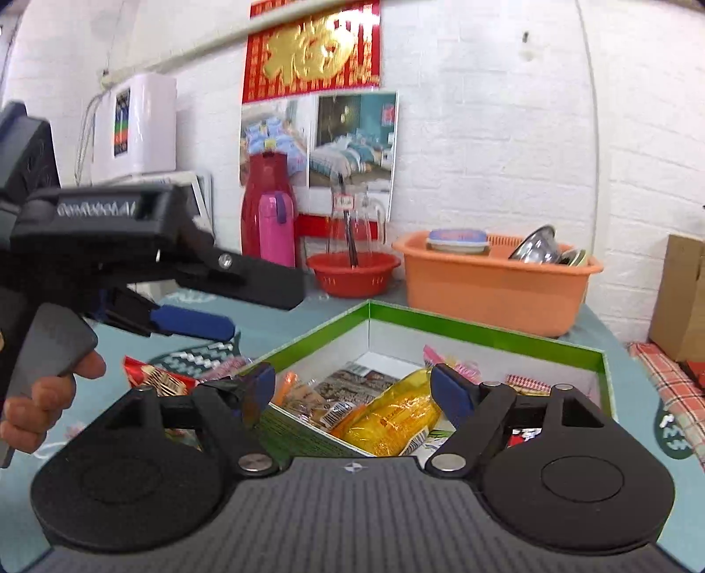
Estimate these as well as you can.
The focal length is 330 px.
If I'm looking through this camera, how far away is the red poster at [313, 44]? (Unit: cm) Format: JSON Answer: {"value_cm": 61.4}
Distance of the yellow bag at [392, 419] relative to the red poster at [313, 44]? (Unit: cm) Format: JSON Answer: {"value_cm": 77.9}
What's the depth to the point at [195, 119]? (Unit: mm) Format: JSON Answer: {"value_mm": 777}
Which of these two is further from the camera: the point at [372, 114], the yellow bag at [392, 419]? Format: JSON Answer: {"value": "point at [372, 114]"}
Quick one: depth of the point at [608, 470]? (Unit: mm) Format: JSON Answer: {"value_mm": 42}
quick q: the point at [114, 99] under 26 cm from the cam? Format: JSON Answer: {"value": false}
